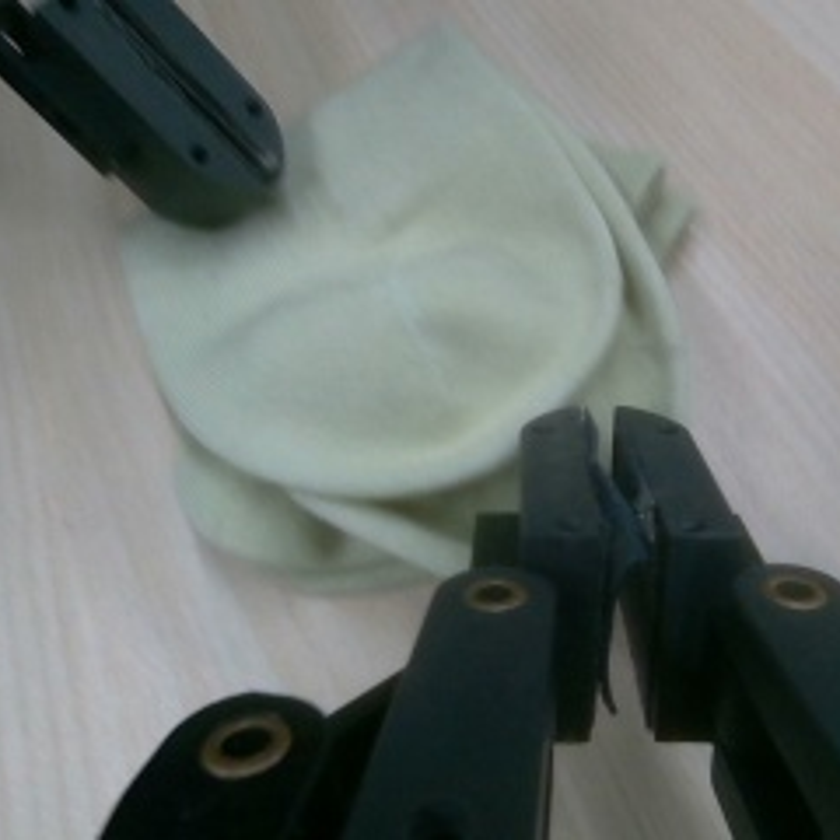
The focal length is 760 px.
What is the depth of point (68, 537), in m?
0.131
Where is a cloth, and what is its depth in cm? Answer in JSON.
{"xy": [432, 306], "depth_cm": 11.1}
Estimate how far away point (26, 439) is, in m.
0.140
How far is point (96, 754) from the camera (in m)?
0.114
